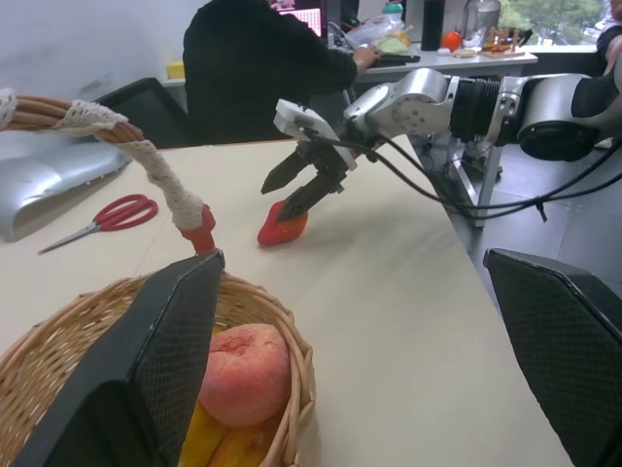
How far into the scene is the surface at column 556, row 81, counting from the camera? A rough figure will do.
352 mm

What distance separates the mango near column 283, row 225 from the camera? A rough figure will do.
466 mm

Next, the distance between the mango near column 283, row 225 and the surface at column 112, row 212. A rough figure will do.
326 mm

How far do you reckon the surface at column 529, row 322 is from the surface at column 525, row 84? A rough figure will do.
373 mm

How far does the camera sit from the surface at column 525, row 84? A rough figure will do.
372 mm

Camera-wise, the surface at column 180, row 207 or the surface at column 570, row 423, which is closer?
The surface at column 570, row 423

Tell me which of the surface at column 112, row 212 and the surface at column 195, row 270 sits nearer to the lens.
The surface at column 195, row 270

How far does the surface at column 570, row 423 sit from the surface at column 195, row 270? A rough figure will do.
78 mm

